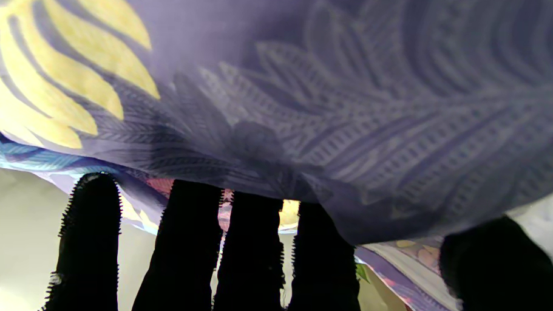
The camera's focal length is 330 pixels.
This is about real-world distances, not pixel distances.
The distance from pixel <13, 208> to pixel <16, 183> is 0.043 meters.
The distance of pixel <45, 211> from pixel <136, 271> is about 0.223 meters.
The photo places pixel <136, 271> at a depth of 0.661 meters.
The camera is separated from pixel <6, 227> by 0.490 meters.
